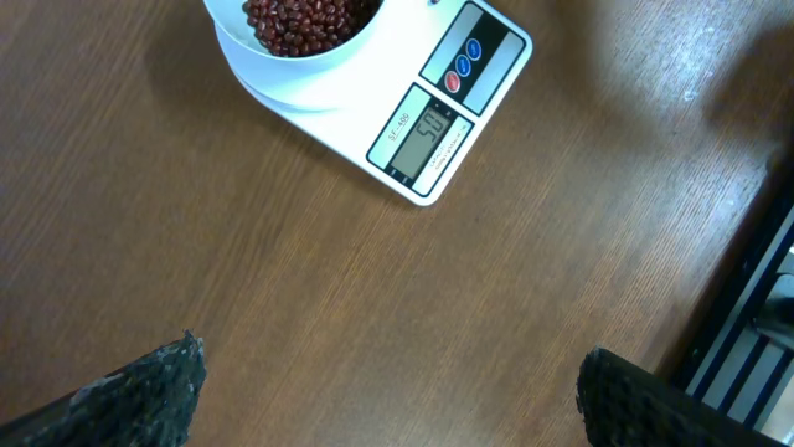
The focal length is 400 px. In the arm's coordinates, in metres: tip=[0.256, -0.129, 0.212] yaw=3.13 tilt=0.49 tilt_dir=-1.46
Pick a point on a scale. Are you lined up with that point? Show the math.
Scale: pixel (398, 106)
Spot straight below the gripper: (414, 276)
Error right in the image ~ -0.011 m
Error up in the image ~ 0.127 m
Image right, in the arm's axes = (cos(yaw), sin(yaw)) = (cos(3.13), sin(3.13)) = (-1.000, 0.012)
Image up, in the arm's axes = (-sin(yaw), cos(yaw)) = (-0.012, -1.000)
Move = error right * image right + error up * image up = -0.011 * (-1.000, 0.012) + 0.127 * (-0.012, -1.000) = (0.009, -0.127) m
New position = tip + move = (0.256, -0.129) + (0.009, -0.127) = (0.265, -0.256) m
Length of the move = sqrt(0.009**2 + (-0.127)**2) = 0.127 m
Lined up (within 0.02 m)? 0.127 >= 0.02, so no
